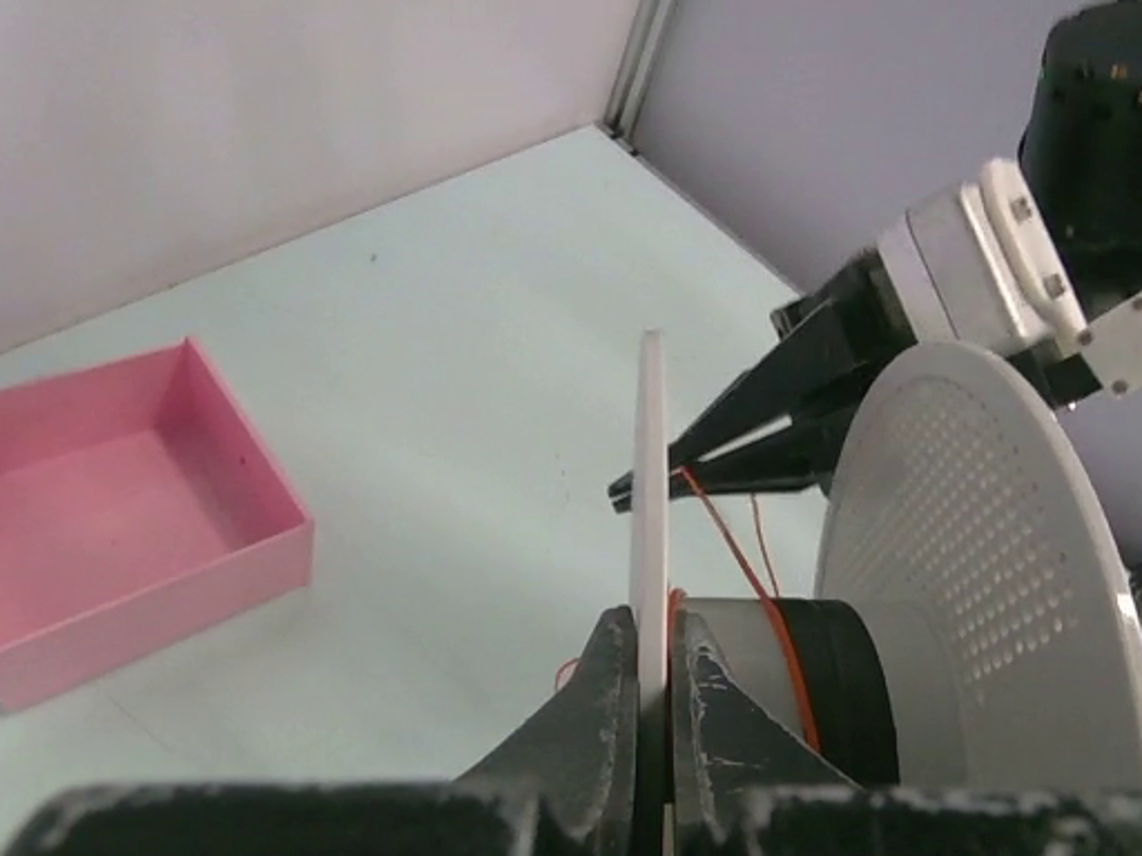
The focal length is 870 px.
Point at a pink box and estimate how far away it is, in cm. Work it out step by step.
Location: (123, 513)
Opposite edges: (43, 380), (162, 646)
Apparent span = √((162 - 43)² + (646 - 380)²) = 291 px
Physical span ≈ 16.4 cm
Distance from the camera = focal length · physical span / apparent span = 870 · 16.4 / 291 = 49.0 cm
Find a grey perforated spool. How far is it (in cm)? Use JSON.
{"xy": [966, 542], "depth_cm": 15.9}
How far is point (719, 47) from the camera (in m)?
0.85
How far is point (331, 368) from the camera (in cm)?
63.5
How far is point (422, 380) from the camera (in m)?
0.66
